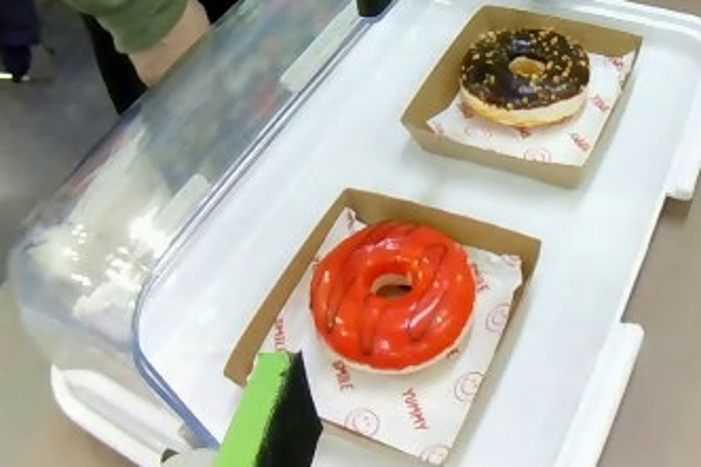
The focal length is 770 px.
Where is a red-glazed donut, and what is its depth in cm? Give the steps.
Location: (391, 290)
Endpoints: (311, 296), (474, 296)
Size in pixels = 474 - 311 = 163 px
Real size ≈ 9.3 cm
Depth = focal length · real size / size in pixels = 770 · 9.3 / 163 = 43.9 cm
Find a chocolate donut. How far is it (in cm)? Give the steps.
Location: (524, 75)
Endpoints: (461, 77), (588, 77)
Size in pixels = 588 - 461 = 127 px
Real size ≈ 9.1 cm
Depth = focal length · real size / size in pixels = 770 · 9.1 / 127 = 55.2 cm
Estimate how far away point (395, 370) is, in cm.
39.5
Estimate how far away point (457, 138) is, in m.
0.526
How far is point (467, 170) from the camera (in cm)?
52.0
